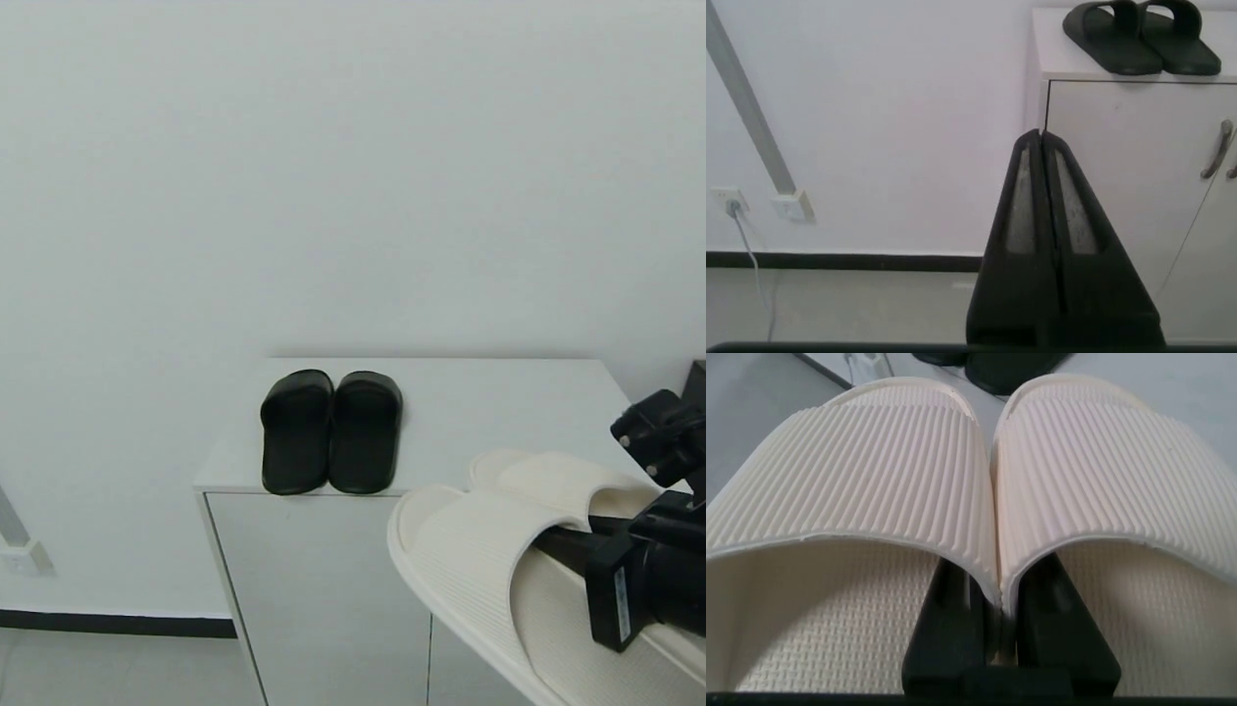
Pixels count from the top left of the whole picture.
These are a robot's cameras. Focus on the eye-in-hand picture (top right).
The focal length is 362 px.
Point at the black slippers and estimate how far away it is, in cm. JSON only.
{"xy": [1143, 35], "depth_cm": 39.2}
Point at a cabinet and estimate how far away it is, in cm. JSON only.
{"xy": [1134, 165], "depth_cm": 41.0}
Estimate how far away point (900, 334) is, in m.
0.772
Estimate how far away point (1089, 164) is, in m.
0.405
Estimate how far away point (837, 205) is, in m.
0.756
